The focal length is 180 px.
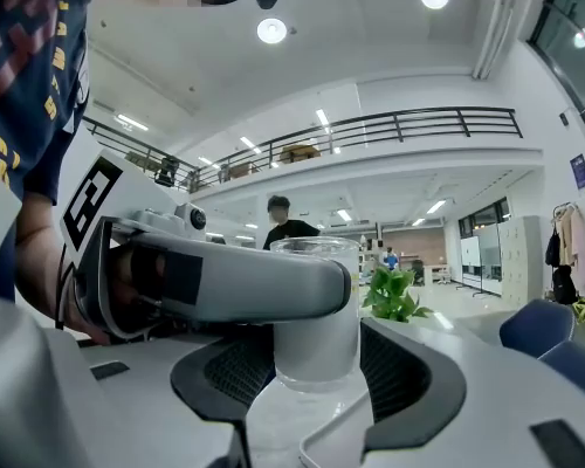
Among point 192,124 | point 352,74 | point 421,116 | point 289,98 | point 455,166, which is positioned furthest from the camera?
point 192,124

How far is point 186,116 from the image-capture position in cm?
458.4

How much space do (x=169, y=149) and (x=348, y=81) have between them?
6519 mm

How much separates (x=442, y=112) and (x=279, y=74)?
3621 mm

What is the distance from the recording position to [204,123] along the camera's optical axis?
4.679 meters

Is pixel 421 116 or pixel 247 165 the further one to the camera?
pixel 247 165

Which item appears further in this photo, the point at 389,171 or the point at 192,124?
the point at 192,124

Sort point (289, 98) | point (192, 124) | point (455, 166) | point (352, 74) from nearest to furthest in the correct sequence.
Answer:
point (455, 166), point (352, 74), point (289, 98), point (192, 124)

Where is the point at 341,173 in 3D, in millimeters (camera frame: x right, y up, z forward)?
(789, 1002, 2755)

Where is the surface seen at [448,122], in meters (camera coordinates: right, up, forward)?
(2.762, 2.053, 2.140)

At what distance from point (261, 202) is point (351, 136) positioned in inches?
84.20

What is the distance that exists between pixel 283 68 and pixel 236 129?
302.4 centimetres

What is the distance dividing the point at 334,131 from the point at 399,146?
1425 mm

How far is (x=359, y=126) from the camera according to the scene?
2858mm

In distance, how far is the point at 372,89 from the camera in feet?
9.714

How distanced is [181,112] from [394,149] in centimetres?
601.9

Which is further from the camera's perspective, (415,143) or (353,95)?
(353,95)

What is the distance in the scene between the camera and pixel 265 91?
3.677 meters

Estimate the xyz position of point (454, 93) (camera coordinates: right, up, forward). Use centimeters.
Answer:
(321.7, 293.6, 212.1)

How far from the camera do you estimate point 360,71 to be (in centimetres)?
282.3

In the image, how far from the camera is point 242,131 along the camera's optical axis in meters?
5.774

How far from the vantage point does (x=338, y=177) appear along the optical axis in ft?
9.089

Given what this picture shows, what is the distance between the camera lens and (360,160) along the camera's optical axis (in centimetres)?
258.0
